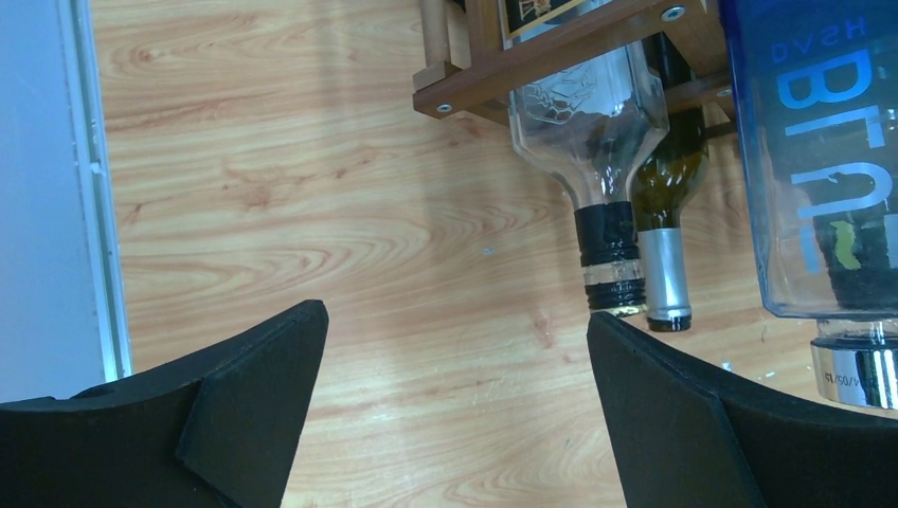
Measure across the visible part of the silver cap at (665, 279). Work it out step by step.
Actual size ≈ 6.8 cm
Opposite edges: (659, 228), (671, 330)
Apparent size = √((671 − 659)² + (330 − 228)²) = 103 px
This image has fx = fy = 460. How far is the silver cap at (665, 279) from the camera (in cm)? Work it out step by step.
Distance from the camera = focal length × actual size / apparent size = 460 × 6.8 / 103 = 30.4 cm
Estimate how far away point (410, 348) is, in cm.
36.9
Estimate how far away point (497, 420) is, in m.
0.372
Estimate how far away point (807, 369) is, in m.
0.402
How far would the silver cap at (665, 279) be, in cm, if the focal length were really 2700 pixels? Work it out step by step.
Distance from the camera = focal length × actual size / apparent size = 2700 × 6.8 / 103 = 178.3 cm
